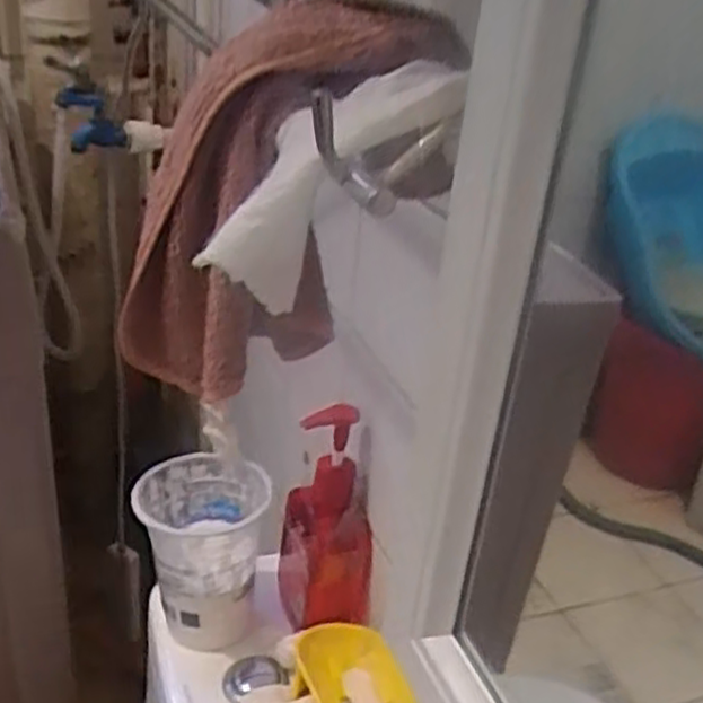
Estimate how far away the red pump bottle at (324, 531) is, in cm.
77.8
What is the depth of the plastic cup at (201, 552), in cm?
78.8
